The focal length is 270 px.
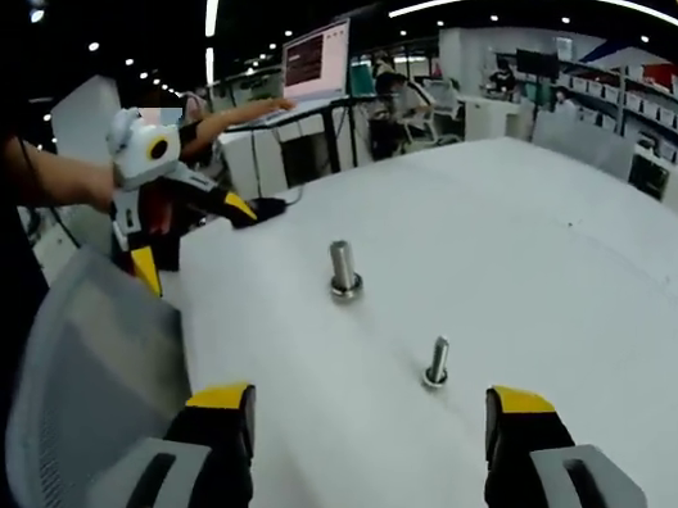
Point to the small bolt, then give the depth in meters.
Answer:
[438, 363], 0.176 meters

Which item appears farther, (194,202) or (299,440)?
(194,202)

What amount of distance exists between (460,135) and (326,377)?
3.271m

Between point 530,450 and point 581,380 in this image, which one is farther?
point 581,380

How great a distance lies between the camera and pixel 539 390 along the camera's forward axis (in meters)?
0.162

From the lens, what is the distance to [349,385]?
8.31 inches

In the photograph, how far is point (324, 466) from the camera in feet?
0.510

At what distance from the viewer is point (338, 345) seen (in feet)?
0.813

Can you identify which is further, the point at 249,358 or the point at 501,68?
the point at 501,68

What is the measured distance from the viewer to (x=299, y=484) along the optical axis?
0.475 ft

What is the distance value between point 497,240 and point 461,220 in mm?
72

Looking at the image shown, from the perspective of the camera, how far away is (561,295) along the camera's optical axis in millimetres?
237

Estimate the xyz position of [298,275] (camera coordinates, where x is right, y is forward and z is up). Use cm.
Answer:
(-5.2, 34.8, -2.7)

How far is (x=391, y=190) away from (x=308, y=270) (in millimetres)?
266

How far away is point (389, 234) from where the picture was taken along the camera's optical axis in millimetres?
393

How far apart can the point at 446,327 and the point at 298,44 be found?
919 millimetres

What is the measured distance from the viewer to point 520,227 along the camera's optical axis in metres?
0.358

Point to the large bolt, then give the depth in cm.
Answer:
[346,271], 27.5 cm

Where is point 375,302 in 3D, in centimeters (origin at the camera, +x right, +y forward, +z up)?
(3.9, 28.6, -5.1)
